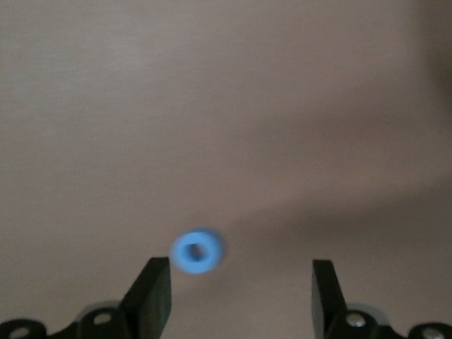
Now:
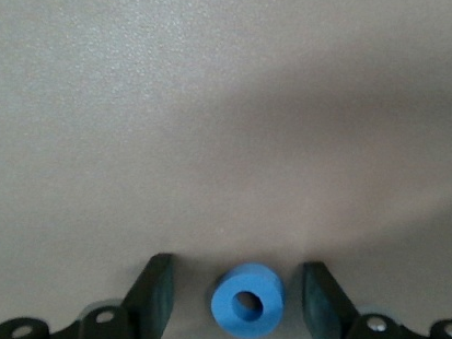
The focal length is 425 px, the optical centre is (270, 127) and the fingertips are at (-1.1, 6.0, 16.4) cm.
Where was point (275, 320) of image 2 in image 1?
[215, 262]
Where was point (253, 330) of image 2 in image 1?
[199, 267]
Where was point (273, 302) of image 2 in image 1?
[212, 249]
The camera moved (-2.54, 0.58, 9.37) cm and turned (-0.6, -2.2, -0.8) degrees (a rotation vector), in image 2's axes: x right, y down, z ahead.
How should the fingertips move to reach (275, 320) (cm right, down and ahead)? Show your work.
In image 1: (215, 262)
Lens distortion: small
With the camera's turn undone = (215, 262) rotated by (0.6, 2.2, 0.8) degrees = (230, 256)
Disparity in y = 256 − 320 = -64 px
Pixels from centre = 256 − 127 = 129 px
Depth = (focal length × move down − pixels from centre × move ahead) / disparity = (425 × 0.58 − 129 × 9.37) / (-64) = (246.5 − 1208.73) / (-64) = -962.23 / (-64) = 15.0 cm
Right of the camera = (x − centre x) × depth / focal length = (275 − 270) × 15.0 / 425 = 0.2 cm
Down from the camera = (y − centre y) × depth / focal length = (320 − 127) × 15.0 / 425 = 6.8 cm
Offset = (right, down, depth) − fingertips = (0.2, 6.8, 15.0) − (-1.1, 6.0, 16.4) = (1.3, 0.8, -1.4) cm
Between the fingers? yes
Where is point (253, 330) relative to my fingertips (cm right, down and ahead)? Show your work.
In image 1: (199, 267)
Lens distortion: small
With the camera's turn undone = (199, 267) rotated by (0.6, 2.2, 0.8) degrees = (214, 260)
Disparity in y = 260 − 330 = -70 px
Pixels from centre = 260 − 127 = 133 px
Depth = (focal length × move down − pixels from centre × move ahead) / disparity = (425 × 0.58 − 133 × 9.37) / (-70) = (246.5 − 1246.21) / (-70) = -999.71 / (-70) = 14.3 cm
Right of the camera = (x − centre x) × depth / focal length = (253 − 270) × 14.3 / 425 = -0.6 cm
Down from the camera = (y − centre y) × depth / focal length = (330 − 127) × 14.3 / 425 = 6.8 cm
Offset = (right, down, depth) − fingertips = (-0.6, 6.8, 14.3) − (-1.1, 6.0, 16.4) = (0.5, 0.8, -2.1) cm
Between the fingers? yes
